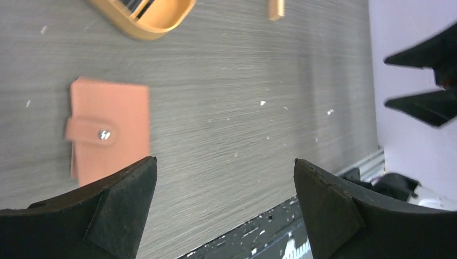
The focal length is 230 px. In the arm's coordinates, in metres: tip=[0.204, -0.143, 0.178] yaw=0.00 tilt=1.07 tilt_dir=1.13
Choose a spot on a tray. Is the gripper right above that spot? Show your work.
Tray: at (156, 21)
Where the gripper would land: (141, 150)
Offset right in the picture ≈ 0.008 m
Offset up in the picture ≈ 0.151 m
Picture right, in the arm's axes = (cos(yaw), sin(yaw)) = (cos(0.00), sin(0.00)) = (1.000, 0.000)
Picture up, in the arm's axes = (-sin(yaw), cos(yaw)) = (0.000, 1.000)
Move = offset right × picture right + offset up × picture up = 0.008 × (1.000, 0.000) + 0.151 × (0.000, 1.000) = (0.008, 0.151) m
Goal = tip + move = (0.204, -0.143) + (0.008, 0.151) = (0.212, 0.008) m
Distance to move = √(0.008² + 0.151²) = 0.151 m
Lined up (within 0.02 m)? 0.151 ≥ 0.02, so no
